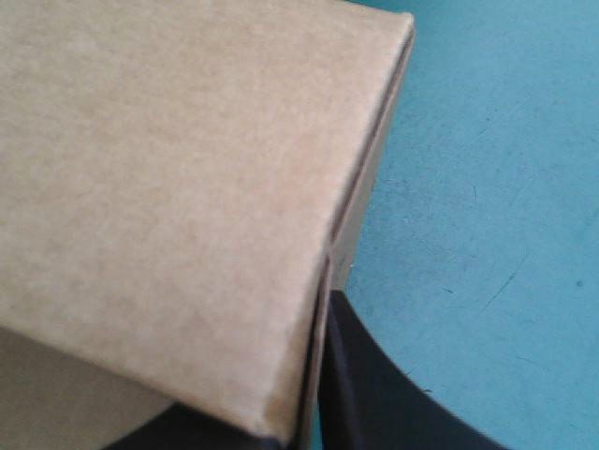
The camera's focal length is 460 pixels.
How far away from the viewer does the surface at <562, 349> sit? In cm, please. Its depth is about 25.4 cm.
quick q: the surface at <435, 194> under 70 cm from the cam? yep
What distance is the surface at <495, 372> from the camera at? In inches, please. Its depth is about 9.9 in.
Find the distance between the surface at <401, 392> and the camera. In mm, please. 76 mm from the camera.
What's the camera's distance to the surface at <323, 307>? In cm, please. About 10.5 cm.
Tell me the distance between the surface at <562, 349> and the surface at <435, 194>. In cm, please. Around 10.9 cm.
